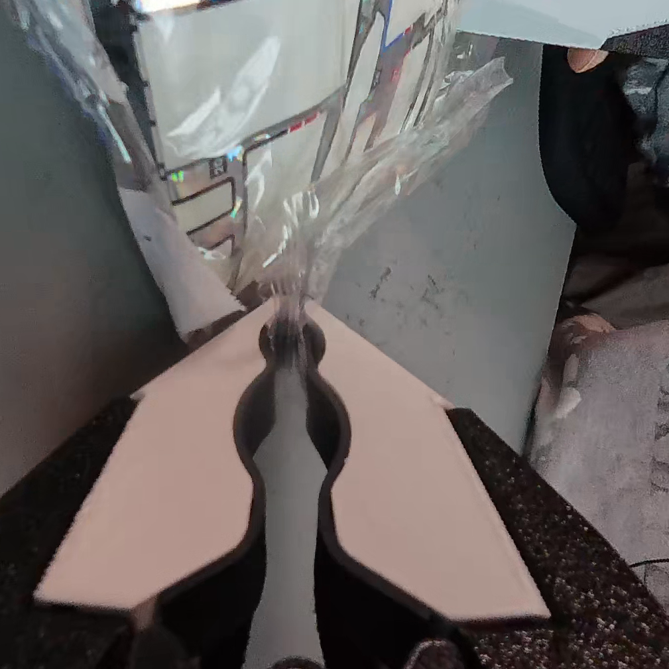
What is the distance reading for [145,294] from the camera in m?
0.119

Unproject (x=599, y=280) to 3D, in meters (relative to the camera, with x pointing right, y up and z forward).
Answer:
(0.226, 0.045, 0.487)

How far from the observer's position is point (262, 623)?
0.152 m

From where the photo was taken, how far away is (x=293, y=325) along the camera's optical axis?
12.5 cm

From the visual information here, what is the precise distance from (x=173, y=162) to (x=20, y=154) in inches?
1.56

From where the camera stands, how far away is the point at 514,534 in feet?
0.244

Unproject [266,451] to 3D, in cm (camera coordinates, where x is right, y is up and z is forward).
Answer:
(-2.1, -3.4, 15.3)

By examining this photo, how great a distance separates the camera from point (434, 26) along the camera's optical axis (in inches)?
5.34

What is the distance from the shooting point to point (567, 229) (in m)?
0.389

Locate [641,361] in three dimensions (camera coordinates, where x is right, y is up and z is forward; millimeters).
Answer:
(184, -17, 341)

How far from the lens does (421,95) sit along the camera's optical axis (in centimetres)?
13.0

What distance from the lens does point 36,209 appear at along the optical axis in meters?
0.099

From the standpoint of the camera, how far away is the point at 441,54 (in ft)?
0.488
